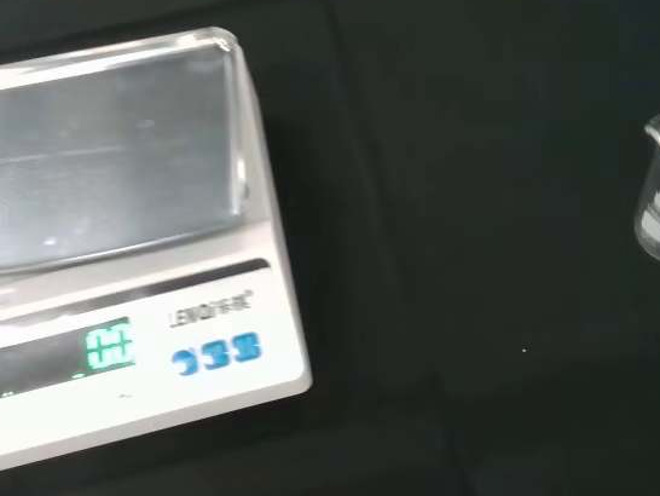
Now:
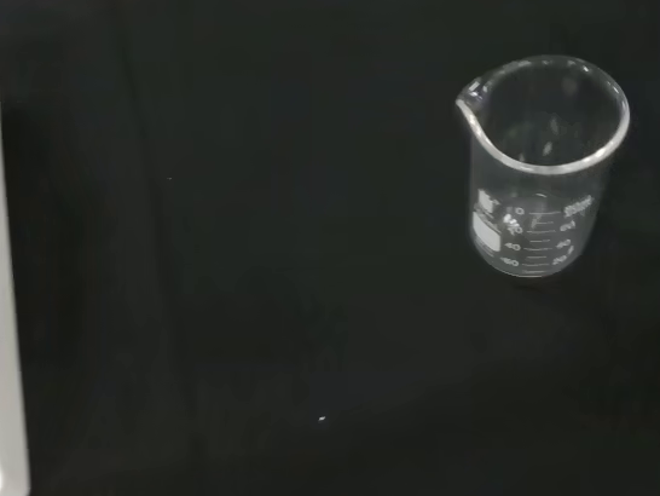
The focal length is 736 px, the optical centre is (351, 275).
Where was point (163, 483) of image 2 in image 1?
[407, 385]
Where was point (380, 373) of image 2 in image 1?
[566, 323]
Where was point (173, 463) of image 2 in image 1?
[414, 373]
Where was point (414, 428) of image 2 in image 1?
[594, 363]
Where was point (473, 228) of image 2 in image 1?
[641, 224]
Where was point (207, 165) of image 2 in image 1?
[424, 169]
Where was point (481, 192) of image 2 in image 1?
[657, 193]
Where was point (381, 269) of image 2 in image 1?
[564, 251]
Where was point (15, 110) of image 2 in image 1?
[273, 121]
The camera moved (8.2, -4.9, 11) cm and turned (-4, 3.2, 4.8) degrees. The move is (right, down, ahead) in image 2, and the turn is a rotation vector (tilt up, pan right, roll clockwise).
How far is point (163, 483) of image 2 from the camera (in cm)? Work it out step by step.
In image 1: (407, 385)
Lens distortion: small
Corrected for the turn = (407, 385) rotated by (4, -3.2, -4.8) degrees = (372, 329)
Parallax in x = 372 − 163 = 209 px
Pixels from centre = 372 − 351 = 21 px
Depth = (focal length × move right − pixels from centre × move ahead) / parallax = (736 × 8.2 − 21 × 11) / 209 = (6035.2 − 231) / 209 = 5804.2 / 209 = 27.8 cm
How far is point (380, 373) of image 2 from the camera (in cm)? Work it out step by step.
In image 1: (566, 323)
Lens distortion: small
Corrected for the turn = (566, 323) rotated by (4, -3.2, -4.8) degrees = (523, 255)
Parallax in x = 523 − 380 = 143 px
Pixels from centre = 523 − 351 = 172 px
Depth = (focal length × move right − pixels from centre × move ahead) / parallax = (736 × 8.2 − 172 × 11) / 143 = (6035.2 − 1892) / 143 = 4143.2 / 143 = 29.0 cm
